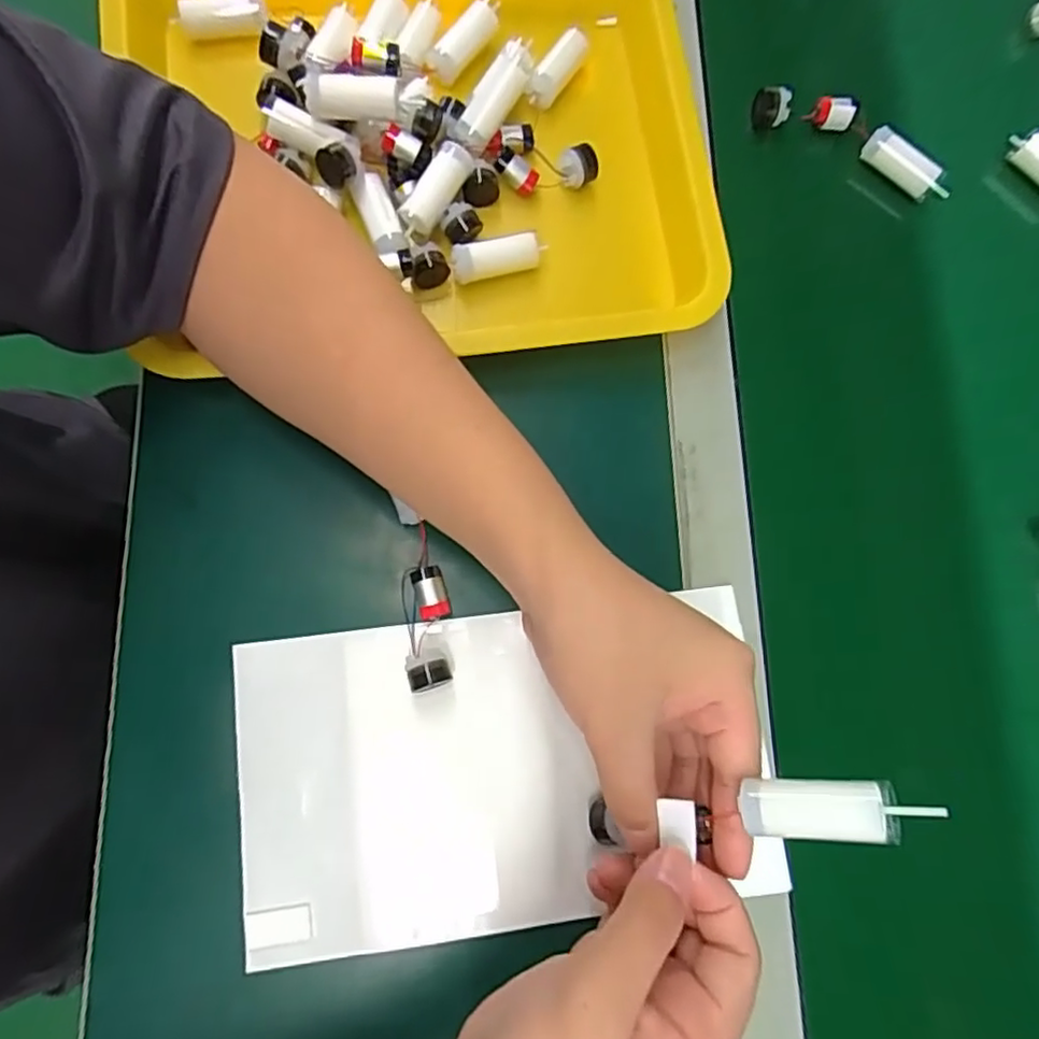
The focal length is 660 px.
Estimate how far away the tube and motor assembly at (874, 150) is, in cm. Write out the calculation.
Edge pixels: (751, 103), (948, 191)
Actual size ≈ 14.0 cm
Size in the image = sqrt((948 - 751)^2 + (191 - 103)^2) = 216 px
Distance from the camera = focal length * actual size / size in the image = 660 * 14.0 / 216 = 42.8 cm
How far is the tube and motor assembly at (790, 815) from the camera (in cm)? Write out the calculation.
Edge pixels: (588, 811), (948, 811)
Actual size ≈ 14.7 cm
Size in the image = 948 - 588 = 360 px
Distance from the camera = focal length * actual size / size in the image = 660 * 14.7 / 360 = 26.9 cm
